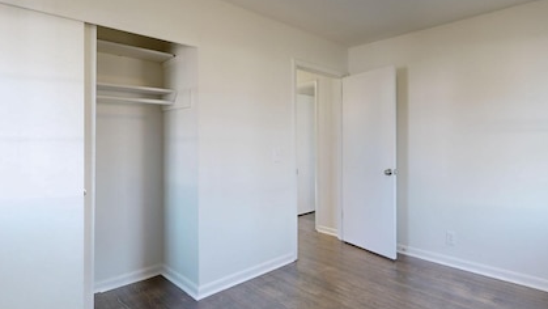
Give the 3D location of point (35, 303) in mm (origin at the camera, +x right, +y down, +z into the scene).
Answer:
(-1326, 845, 2162)

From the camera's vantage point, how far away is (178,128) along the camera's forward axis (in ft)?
9.76

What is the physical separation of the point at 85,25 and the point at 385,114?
8.68 ft

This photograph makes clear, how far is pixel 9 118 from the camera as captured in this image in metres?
2.03

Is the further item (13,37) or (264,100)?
(264,100)

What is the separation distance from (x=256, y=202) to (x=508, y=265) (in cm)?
234

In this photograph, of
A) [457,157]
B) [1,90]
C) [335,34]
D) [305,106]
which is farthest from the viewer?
[305,106]

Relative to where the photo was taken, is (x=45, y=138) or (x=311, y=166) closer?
(x=45, y=138)

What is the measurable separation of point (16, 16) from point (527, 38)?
3596mm

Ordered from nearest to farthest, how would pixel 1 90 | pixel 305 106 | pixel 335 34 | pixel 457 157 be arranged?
1. pixel 1 90
2. pixel 457 157
3. pixel 335 34
4. pixel 305 106

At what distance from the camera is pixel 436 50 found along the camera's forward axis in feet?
10.0

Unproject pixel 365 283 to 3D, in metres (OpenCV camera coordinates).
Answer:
(0.83, 1.13, 2.79)

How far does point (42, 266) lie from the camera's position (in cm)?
217

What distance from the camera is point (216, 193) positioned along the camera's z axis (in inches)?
112

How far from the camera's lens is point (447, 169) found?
9.90ft

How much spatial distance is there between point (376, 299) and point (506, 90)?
2.12m

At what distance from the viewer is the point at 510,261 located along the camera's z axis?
2.59 meters

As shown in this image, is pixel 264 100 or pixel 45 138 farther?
pixel 264 100

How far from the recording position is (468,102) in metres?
2.82

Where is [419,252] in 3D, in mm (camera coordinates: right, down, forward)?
(1581, 1047, 3305)

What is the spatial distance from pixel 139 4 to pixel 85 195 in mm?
1343

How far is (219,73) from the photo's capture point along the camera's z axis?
9.24 ft

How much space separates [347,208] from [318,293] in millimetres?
1407
